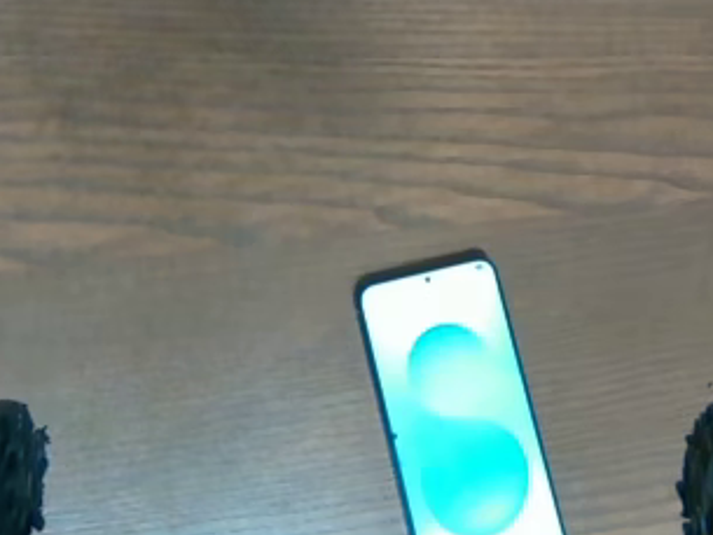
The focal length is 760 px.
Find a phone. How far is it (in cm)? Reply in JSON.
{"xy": [435, 318], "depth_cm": 37.8}
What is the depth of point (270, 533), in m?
0.343
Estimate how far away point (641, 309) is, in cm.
41.7
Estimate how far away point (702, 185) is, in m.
0.446
